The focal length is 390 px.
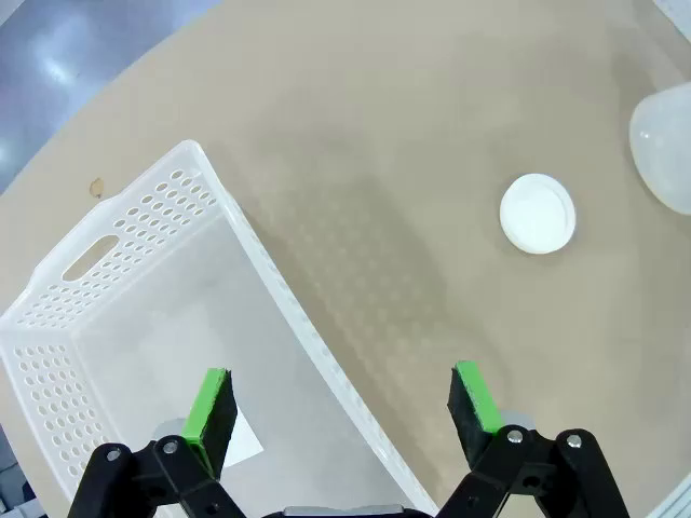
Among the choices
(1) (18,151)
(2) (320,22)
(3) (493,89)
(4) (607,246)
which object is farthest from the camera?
(1) (18,151)

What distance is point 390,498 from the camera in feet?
0.756

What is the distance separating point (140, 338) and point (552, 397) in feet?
0.967

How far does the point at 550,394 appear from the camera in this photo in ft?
0.755

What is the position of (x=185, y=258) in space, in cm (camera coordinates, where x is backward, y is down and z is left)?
(-26.3, -0.5, 11.2)

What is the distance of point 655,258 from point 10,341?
47.5 cm

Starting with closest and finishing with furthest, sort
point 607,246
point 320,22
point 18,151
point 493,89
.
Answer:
1. point 607,246
2. point 493,89
3. point 320,22
4. point 18,151

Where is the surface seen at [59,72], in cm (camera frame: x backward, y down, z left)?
(-111.4, -76.0, 111.7)

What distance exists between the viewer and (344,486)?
0.769ft

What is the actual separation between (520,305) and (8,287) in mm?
447

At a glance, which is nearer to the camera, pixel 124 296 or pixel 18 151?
pixel 124 296

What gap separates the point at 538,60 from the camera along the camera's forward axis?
0.261 m

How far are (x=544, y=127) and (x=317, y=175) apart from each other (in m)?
0.173

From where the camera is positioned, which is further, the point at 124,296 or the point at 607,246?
the point at 124,296

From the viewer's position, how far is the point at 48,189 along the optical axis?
28.8 cm

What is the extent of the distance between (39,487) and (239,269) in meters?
0.316

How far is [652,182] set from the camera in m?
0.236

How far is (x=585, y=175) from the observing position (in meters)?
0.246

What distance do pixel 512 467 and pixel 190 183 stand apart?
0.216 metres

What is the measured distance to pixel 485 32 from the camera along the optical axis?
10.55 inches

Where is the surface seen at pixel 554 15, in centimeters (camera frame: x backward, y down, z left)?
(-26.6, -22.6, -19.1)

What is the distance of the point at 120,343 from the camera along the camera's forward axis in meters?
0.260
